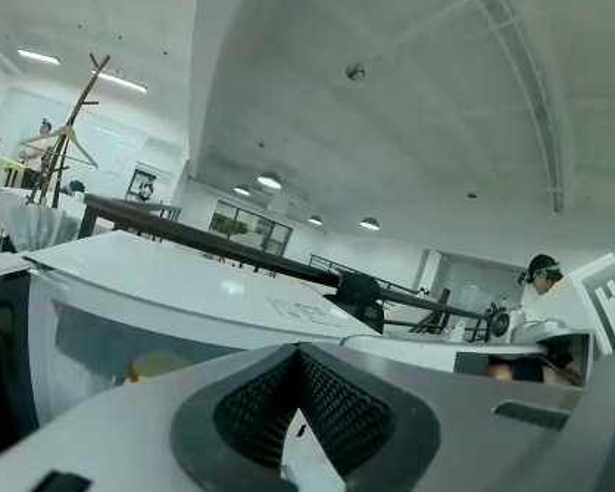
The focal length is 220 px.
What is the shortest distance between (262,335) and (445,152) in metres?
3.988

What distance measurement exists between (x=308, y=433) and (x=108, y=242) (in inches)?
15.07

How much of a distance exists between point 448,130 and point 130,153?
18.277 ft

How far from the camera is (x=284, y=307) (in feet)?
0.943

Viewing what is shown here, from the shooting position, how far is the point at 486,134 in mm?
2436

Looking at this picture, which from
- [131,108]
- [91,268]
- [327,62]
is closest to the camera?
[91,268]

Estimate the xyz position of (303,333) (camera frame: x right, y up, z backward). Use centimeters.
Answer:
(-0.3, -9.2, -22.4)

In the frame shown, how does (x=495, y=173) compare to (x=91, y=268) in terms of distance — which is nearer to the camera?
(x=91, y=268)

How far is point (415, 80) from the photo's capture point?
6.906 ft

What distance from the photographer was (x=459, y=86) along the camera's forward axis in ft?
6.388

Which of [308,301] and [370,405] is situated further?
[308,301]

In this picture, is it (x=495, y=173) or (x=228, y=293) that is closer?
(x=228, y=293)

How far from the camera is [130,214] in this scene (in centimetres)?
70.3

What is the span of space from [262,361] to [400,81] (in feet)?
10.242

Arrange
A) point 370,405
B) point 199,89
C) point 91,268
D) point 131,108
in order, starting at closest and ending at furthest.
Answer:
point 370,405
point 91,268
point 199,89
point 131,108

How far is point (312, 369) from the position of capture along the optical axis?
0.095m

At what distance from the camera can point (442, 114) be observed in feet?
8.036

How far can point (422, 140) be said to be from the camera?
304.4 cm

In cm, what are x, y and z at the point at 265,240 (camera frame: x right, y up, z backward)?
(-115.9, 14.2, -605.6)

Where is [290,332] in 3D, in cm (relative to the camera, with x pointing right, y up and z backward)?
(-1.6, -8.7, -21.7)

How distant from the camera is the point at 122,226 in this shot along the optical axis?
0.708 metres

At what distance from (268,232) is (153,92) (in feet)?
14.182

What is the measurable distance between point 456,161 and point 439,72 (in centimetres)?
168.9
